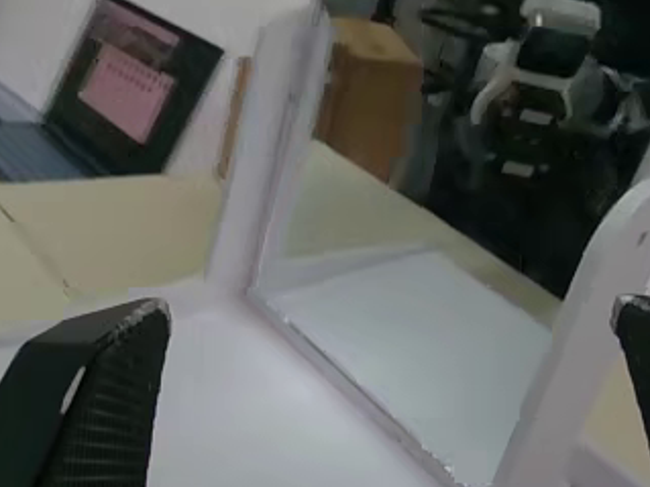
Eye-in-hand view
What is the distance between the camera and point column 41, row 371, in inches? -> 2.9
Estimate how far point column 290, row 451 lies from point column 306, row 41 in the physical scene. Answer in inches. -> 5.8
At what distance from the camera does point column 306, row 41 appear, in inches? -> 11.6
